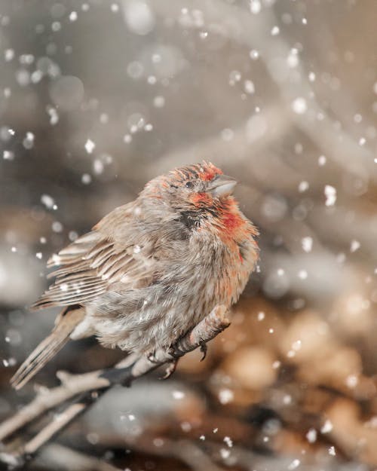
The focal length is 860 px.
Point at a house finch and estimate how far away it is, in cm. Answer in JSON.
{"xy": [151, 266], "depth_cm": 35.3}
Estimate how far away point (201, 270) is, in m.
0.355
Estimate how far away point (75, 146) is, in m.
0.348
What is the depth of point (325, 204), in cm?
38.7
